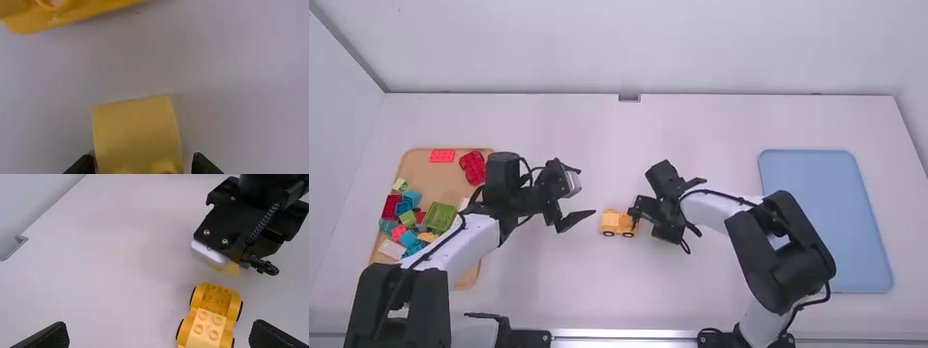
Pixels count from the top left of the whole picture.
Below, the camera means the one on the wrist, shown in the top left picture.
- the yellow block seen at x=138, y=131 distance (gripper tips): 2.6 cm
